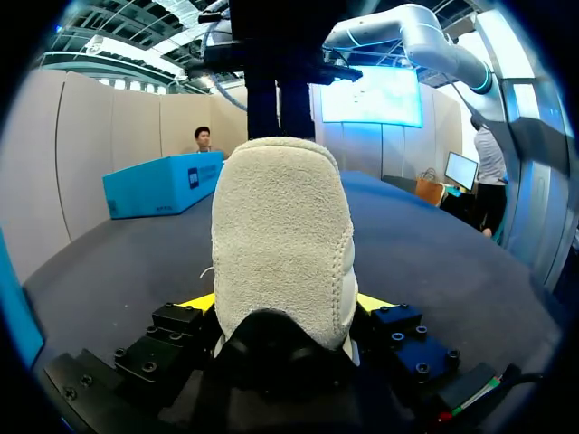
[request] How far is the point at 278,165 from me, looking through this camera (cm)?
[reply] 6.6
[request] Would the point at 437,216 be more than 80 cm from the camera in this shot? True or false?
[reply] False
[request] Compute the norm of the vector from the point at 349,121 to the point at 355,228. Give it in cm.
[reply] 178.0
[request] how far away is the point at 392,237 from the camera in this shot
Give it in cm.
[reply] 25.5
